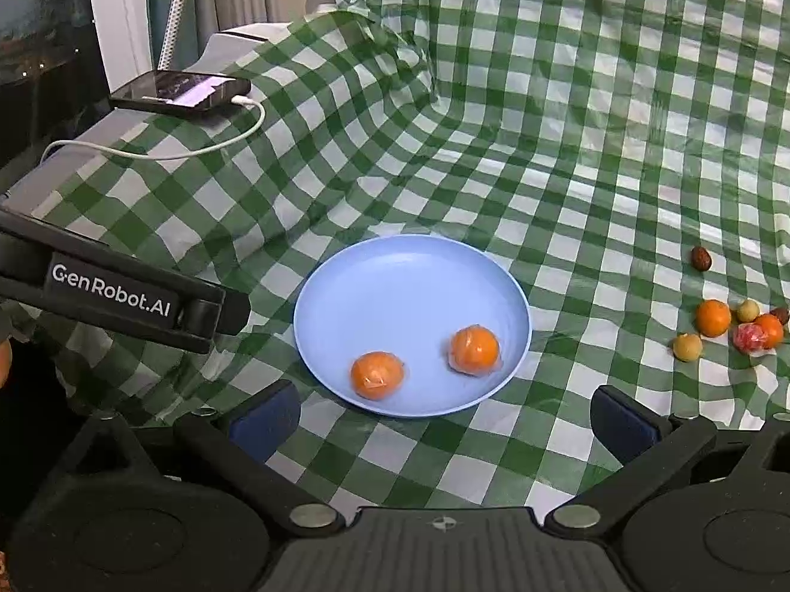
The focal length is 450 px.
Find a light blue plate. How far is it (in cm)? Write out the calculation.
Location: (401, 294)
Endpoints: (294, 325), (530, 325)
Size in the image = 530 - 294 = 236 px
True size ≈ 20.0 cm
Depth = focal length · true size / size in the image = 450 · 20.0 / 236 = 38.1 cm
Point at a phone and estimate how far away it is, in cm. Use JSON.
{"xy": [168, 92], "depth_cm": 36.3}
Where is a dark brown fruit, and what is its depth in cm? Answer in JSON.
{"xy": [701, 260], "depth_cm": 46.1}
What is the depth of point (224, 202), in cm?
36.6
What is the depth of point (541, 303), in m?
0.426
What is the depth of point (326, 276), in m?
0.406
